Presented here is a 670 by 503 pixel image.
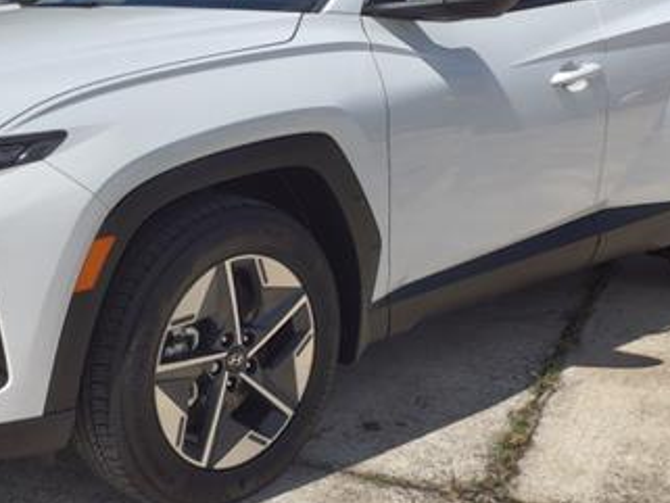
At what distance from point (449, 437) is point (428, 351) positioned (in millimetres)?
737

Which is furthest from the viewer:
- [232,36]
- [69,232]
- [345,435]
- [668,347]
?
[668,347]

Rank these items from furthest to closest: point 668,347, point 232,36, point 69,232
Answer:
point 668,347 → point 232,36 → point 69,232

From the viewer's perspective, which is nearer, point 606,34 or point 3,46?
point 3,46

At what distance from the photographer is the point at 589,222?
3.92 metres

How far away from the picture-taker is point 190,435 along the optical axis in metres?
2.78

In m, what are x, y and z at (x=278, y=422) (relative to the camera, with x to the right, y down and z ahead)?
(-0.15, 0.44, 2.99)

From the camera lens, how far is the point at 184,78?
8.71 ft

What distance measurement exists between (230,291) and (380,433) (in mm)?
885

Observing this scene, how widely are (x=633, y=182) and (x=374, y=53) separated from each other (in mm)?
1361

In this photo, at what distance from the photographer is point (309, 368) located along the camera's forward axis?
9.87 feet

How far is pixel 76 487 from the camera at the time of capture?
3.03 metres

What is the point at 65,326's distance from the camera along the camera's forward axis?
95.9 inches

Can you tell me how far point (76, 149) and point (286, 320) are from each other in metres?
0.78

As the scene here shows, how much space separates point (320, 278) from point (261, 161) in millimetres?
371

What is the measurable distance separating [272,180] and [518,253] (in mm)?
997

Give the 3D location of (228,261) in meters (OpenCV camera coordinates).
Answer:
(-0.25, 0.02, 2.72)

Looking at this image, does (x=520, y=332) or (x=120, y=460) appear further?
(x=520, y=332)

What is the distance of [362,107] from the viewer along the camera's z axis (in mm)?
2993

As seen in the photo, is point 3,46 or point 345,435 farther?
point 345,435

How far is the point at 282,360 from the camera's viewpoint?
2948mm

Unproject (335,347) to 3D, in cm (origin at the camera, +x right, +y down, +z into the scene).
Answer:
(0, 25, 308)

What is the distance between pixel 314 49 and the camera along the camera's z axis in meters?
2.95
